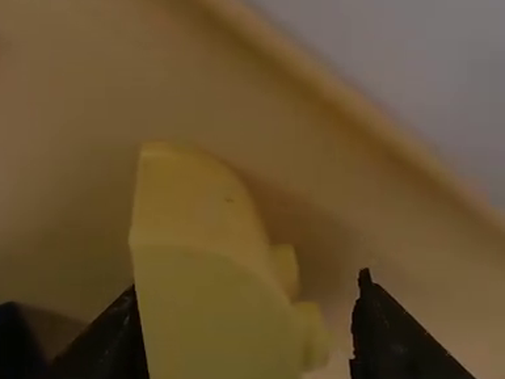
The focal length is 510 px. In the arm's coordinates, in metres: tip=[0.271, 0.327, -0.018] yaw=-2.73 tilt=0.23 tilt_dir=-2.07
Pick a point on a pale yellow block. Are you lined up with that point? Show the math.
Pale yellow block: pixel (213, 312)
Spot straight below the gripper: (251, 314)
Error right in the image ≈ -0.009 m
Error up in the image ≈ 0.017 m
Image right, in the arm's axes = (cos(yaw), sin(yaw)) = (cos(-2.73), sin(-2.73)) = (-0.916, -0.400)
Image up, in the arm's axes = (-sin(yaw), cos(yaw)) = (0.400, -0.916)
Move = error right × image right + error up × image up = -0.009 × (-0.916, -0.400) + 0.017 × (0.400, -0.916) = (0.015, -0.012) m
Target = tip + move = (0.271, 0.327) + (0.015, -0.012) = (0.286, 0.315) m
Distance to move = √(0.015² + (-0.012)²) = 0.019 m
Lined up (within 0.02 m)? 0.019 < 0.02, so yes
